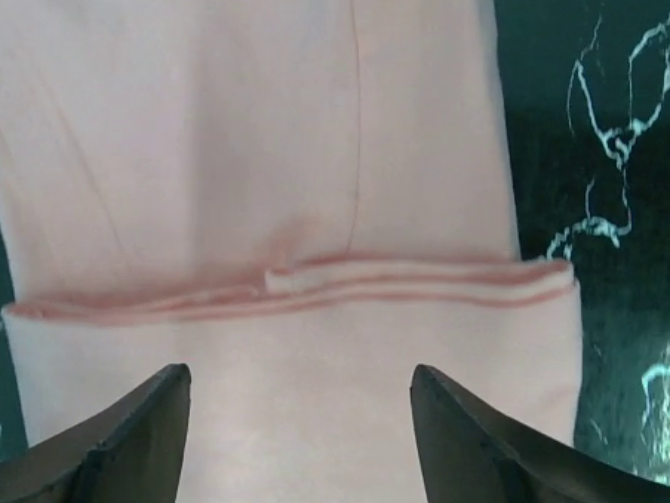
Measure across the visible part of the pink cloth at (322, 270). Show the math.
True size ≈ 21.6 cm
Edge pixels: (8, 334), (515, 232)
Size in pixels = √((515 - 8)² + (334 - 232)²) = 517 px
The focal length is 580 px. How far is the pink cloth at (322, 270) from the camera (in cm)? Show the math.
Distance from the camera = focal length × true size / size in pixels = 580 × 21.6 / 517 = 24.2 cm
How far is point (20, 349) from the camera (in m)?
0.254
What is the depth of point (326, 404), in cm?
23.6
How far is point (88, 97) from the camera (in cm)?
24.1
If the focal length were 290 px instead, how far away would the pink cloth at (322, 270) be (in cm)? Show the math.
Distance from the camera = focal length × true size / size in pixels = 290 × 21.6 / 517 = 12.1 cm
